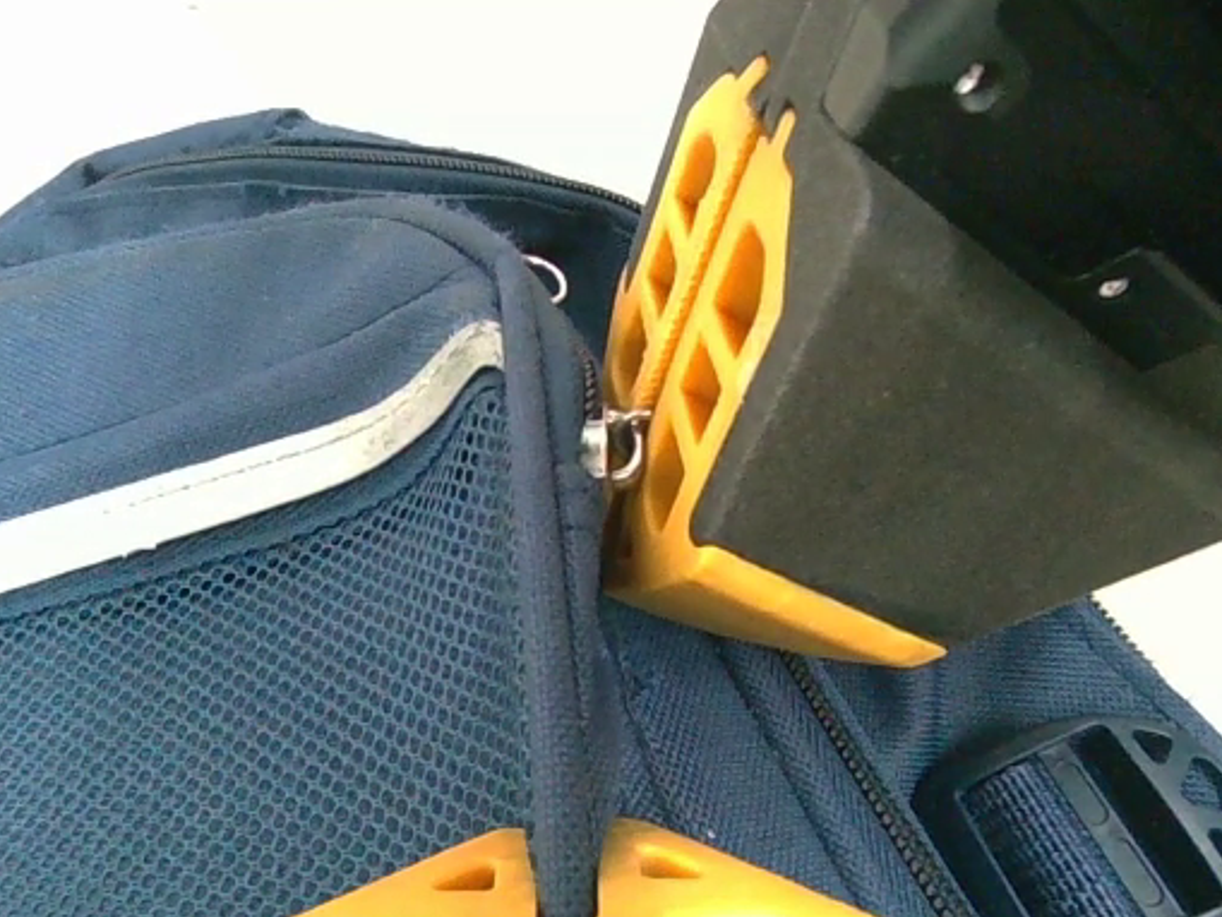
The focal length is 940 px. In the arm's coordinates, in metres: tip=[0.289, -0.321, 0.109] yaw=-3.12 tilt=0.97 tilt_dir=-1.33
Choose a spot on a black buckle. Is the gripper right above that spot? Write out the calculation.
Black buckle: pixel (1093, 831)
Where the gripper would land: (562, 866)
Offset right in the picture ≈ 0.058 m
Offset up in the picture ≈ 0.009 m
Picture right, in the arm's axes = (cos(yaw), sin(yaw)) = (cos(-3.12), sin(-3.12)) = (-1.000, -0.022)
Picture up, in the arm's axes = (-sin(yaw), cos(yaw)) = (0.022, -1.000)
Move = offset right · picture right + offset up · picture up = 0.058 · (-1.000, -0.022) + 0.009 · (0.022, -1.000) = (-0.058, -0.010) m
New position = tip + move = (0.289, -0.321) + (-0.058, -0.010) = (0.231, -0.331) m
Length of the move = √((-0.058)² + (-0.010)²) = 0.059 m
Lined up (within 0.02 m)? 0.059 ≥ 0.02, so no
